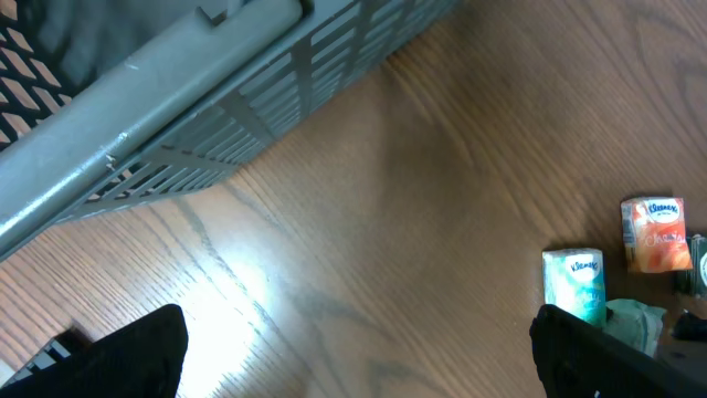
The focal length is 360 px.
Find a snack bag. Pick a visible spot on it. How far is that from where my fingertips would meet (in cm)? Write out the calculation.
Where the fingertips would meet: pixel (352, 327), depth ≈ 9.5 cm
Snack bag: pixel (652, 215), depth ≈ 35.5 cm
Forward = object depth - fingertip depth = 35.5 - 9.5 = 26.0 cm
Right of the fingertips ≈ 29.7 cm
Down from the fingertips ≈ -1.9 cm
Straight-line distance = √(forward² + right² + down²) = √(26.0² + 29.7² + (-1.9)²) = 39.5 cm
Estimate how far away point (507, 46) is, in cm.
37.3
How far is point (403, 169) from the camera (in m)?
0.36
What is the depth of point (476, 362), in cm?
36.5
